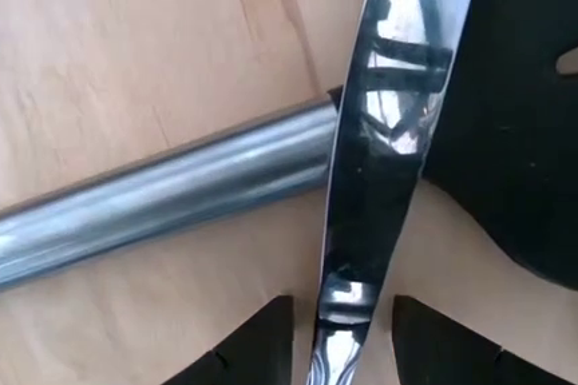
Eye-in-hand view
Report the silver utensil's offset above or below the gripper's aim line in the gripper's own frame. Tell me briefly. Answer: Should be 2.5 inches up.
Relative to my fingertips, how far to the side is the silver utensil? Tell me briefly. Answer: From here, 0.4 inches right.
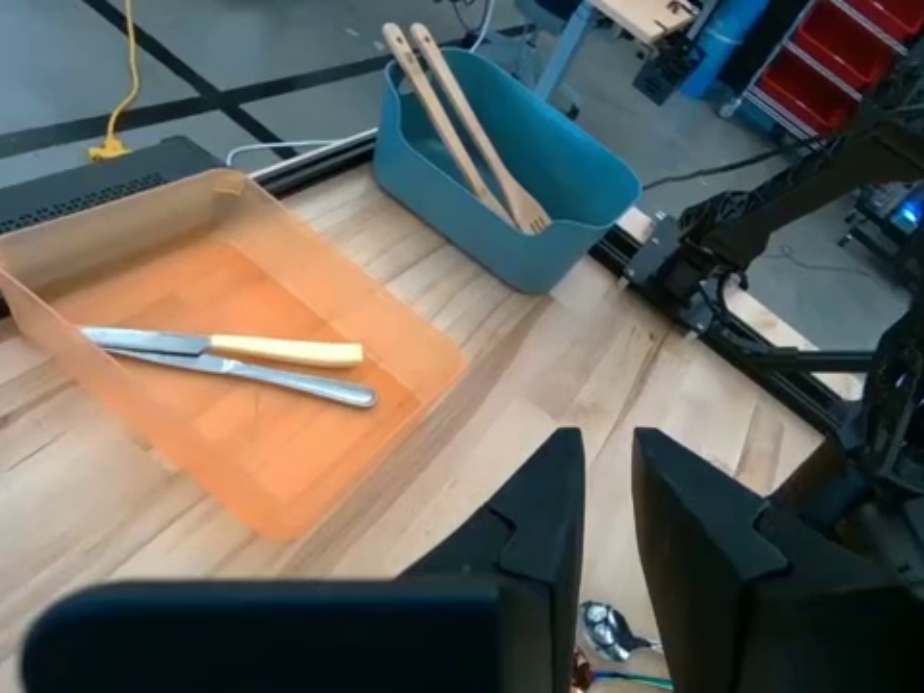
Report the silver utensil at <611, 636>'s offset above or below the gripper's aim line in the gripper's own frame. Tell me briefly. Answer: Should be 11.7 inches down.
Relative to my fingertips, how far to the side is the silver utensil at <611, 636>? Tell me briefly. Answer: From here, 1.2 inches right.
